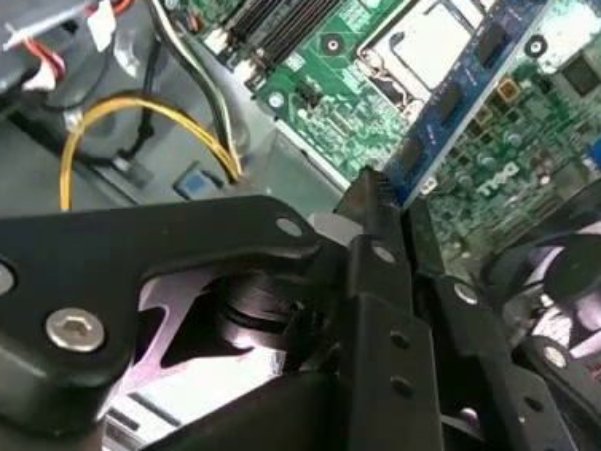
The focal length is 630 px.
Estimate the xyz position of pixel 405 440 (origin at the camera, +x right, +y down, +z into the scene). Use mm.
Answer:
(13, 26, 75)

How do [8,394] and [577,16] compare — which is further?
[577,16]

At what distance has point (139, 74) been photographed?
0.362 meters

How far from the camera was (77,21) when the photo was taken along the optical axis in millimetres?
345

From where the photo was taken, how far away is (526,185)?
36.4 centimetres

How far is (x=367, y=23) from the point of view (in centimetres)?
32.9

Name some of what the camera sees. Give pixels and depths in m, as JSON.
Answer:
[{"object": "ram", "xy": [499, 35], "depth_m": 0.158}]

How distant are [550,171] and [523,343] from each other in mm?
264

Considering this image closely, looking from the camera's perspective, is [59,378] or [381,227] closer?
[59,378]

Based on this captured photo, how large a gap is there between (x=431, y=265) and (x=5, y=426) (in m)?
0.089

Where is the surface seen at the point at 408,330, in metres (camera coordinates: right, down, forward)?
(0.017, 0.017, 0.098)

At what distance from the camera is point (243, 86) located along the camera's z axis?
0.360 metres

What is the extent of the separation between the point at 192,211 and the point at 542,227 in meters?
0.253

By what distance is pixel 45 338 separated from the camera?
0.073m

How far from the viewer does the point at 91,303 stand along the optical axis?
0.081 metres

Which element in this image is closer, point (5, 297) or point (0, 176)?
point (5, 297)

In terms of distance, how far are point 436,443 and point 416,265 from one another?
0.200 feet

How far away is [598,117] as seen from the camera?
0.341 m
